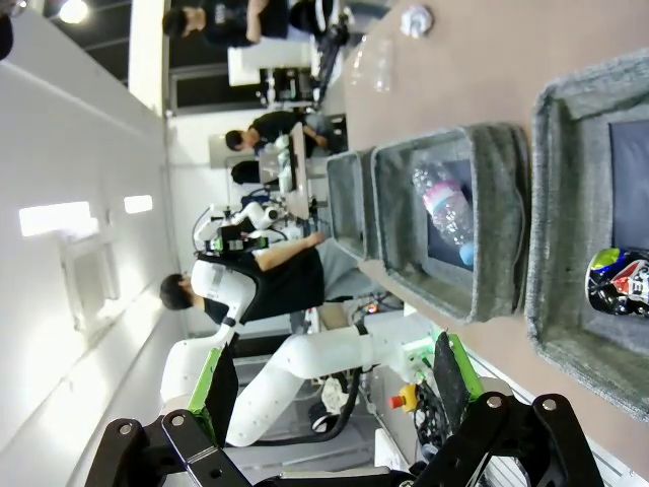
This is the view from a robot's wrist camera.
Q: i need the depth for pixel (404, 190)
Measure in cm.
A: around 62.7 cm
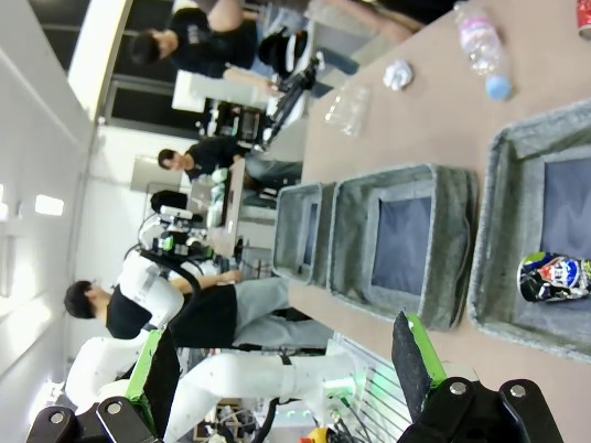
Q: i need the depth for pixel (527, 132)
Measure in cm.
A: around 36.6 cm
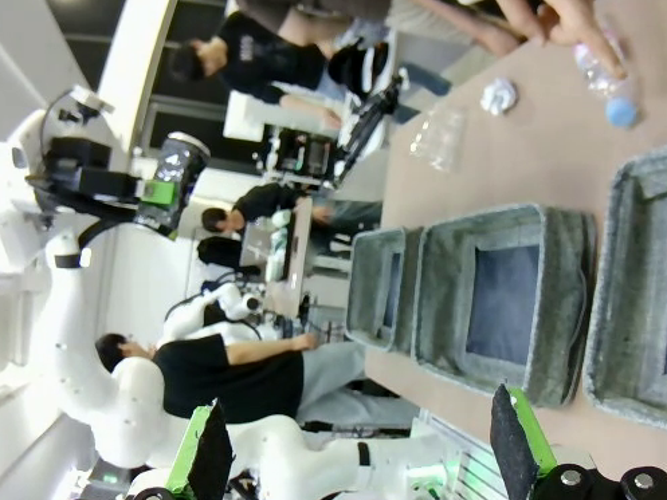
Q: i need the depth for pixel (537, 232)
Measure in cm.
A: around 58.6 cm
